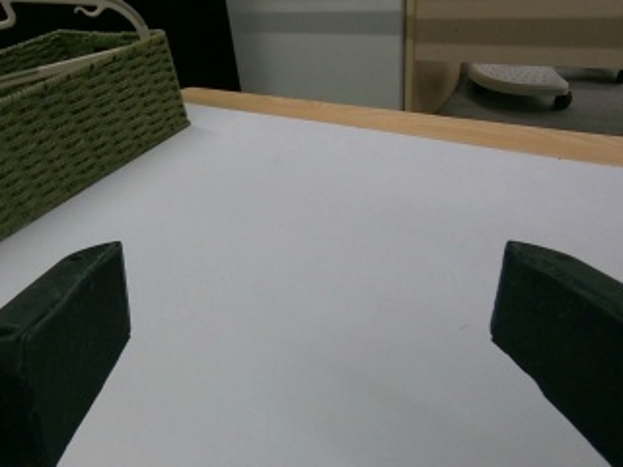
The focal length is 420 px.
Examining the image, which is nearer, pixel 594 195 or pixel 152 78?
pixel 594 195

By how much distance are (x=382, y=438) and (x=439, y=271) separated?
5.04 inches

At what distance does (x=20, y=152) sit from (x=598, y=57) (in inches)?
54.46

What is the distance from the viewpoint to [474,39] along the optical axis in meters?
1.337

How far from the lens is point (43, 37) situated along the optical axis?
1.934 feet

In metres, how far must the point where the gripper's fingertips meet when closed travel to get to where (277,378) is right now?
0.161

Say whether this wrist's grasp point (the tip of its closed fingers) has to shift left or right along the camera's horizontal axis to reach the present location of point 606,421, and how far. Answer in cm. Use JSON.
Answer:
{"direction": "right", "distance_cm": 5.1}

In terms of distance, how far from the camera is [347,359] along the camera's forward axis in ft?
0.844

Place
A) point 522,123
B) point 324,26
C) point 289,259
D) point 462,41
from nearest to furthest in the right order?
1. point 289,259
2. point 462,41
3. point 324,26
4. point 522,123

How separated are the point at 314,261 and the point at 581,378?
25.2cm

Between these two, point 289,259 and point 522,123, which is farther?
point 522,123

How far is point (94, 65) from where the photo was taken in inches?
16.87

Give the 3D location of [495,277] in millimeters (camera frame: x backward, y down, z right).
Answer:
(-295, 29, 122)

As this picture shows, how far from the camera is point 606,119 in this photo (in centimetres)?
158.6

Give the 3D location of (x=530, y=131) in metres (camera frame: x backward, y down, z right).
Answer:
(-0.469, -0.108, 0.230)

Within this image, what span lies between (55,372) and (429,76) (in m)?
1.737

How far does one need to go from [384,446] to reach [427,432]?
23 millimetres

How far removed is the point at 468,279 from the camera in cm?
29.7

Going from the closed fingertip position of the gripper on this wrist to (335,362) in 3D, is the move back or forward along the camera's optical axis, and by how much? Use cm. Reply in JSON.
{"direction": "forward", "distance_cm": 14.4}

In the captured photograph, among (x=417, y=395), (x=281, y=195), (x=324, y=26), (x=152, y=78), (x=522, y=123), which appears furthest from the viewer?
(x=522, y=123)

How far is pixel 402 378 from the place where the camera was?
0.244m

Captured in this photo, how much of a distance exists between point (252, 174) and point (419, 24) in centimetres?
120.6

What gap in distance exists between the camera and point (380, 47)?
4.800ft

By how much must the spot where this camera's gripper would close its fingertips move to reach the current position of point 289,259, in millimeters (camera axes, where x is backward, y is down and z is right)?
(-219, 14, -16)

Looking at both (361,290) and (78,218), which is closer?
(361,290)

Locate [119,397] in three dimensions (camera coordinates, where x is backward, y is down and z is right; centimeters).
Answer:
(-25.0, 10.1, -11.8)

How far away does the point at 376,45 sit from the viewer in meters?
1.461
